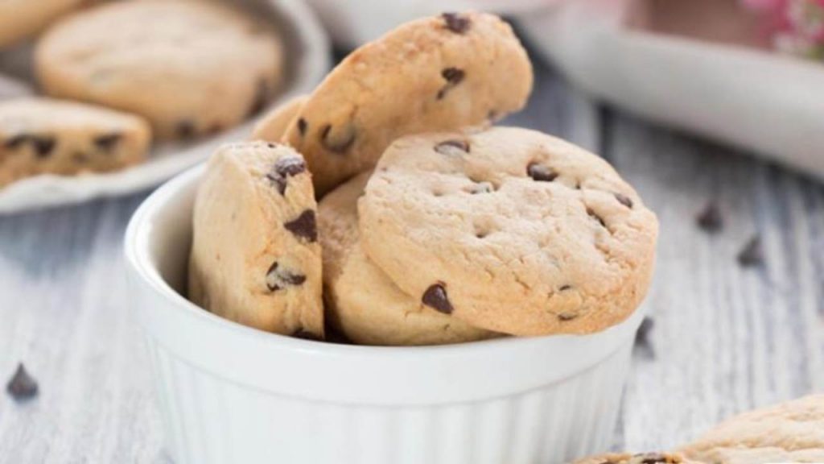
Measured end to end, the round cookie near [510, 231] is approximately 5.2 centimeters.
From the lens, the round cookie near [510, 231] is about 35.5 centimeters away.
